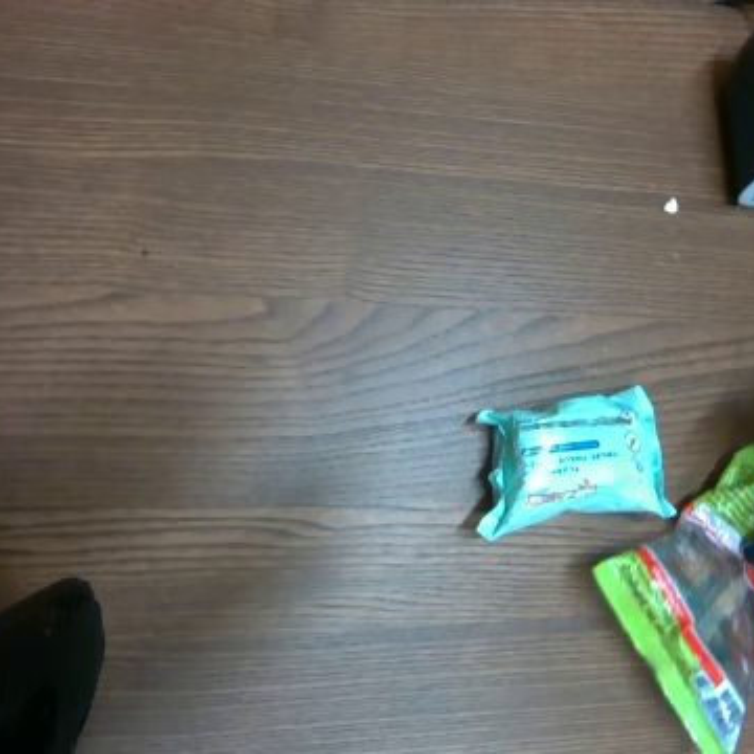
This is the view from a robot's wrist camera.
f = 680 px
Up or down relative to the camera picture to get the arm pointing at the green packet seen at [719, 618]?
Down
How far is it, along the gripper's heading, from the fingertips to the teal packet seen at [579, 461] (centimeters)?
26.1cm
Report the distance the green packet seen at [719, 618] lies ahead of the fingertips along the gripper's heading. Measure in centimeters.
24.0cm
